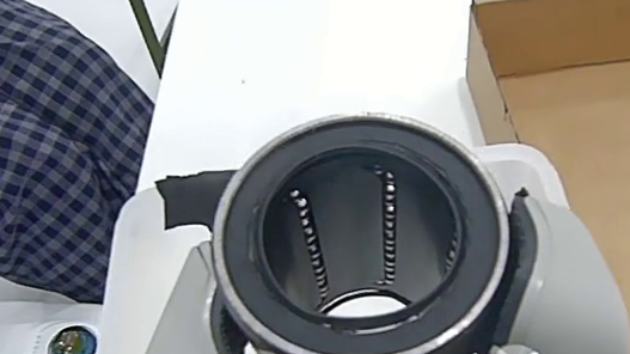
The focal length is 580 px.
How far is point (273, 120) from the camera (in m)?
0.420
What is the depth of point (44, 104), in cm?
62.0
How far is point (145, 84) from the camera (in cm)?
131.1
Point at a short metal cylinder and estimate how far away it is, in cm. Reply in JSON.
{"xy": [386, 347], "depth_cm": 9.6}
